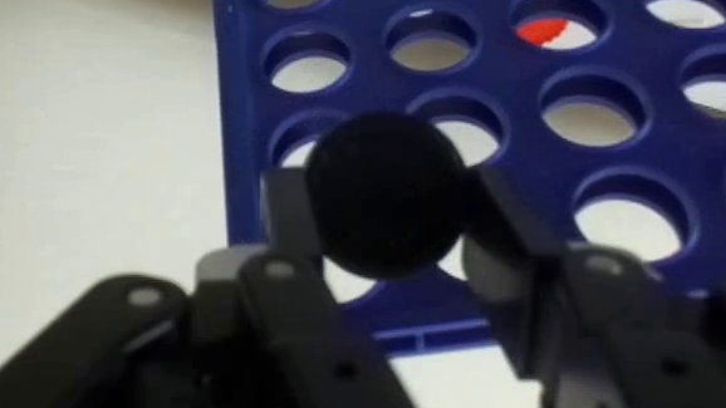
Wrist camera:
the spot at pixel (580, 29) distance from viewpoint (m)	0.270
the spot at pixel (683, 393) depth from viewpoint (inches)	4.0
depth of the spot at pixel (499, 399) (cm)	47.5
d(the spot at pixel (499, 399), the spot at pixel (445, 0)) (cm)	26.0
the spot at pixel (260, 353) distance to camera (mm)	113
